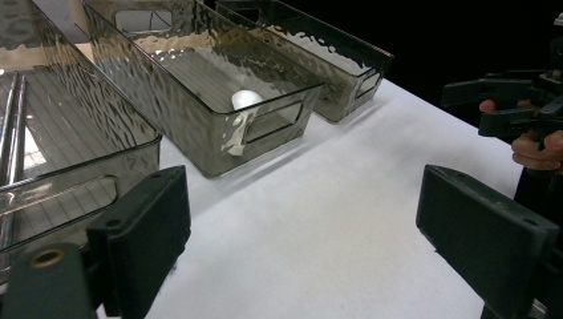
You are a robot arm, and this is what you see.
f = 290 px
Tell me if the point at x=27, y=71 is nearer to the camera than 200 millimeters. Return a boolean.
False
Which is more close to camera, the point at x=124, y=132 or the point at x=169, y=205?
The point at x=169, y=205.
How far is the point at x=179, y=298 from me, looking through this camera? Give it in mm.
~194 millimeters.
